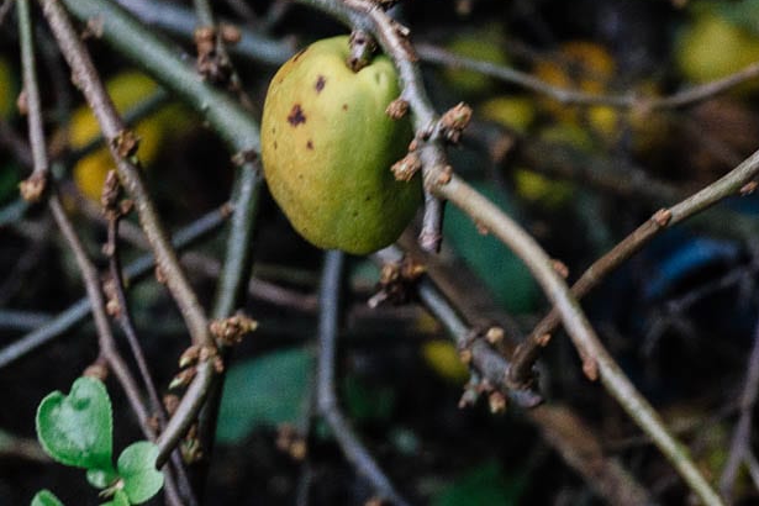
> The green quince fruit at 338,149 length? Tell me briefly.
Maybe 0.054 m.
> Width across the green quince fruit at 338,149, please. Tell me briefly.
Close to 0.038 m.
> How wide does the hand have to open to take the small green leaf at 78,425? Tell me briefly.
roughly 0.019 m
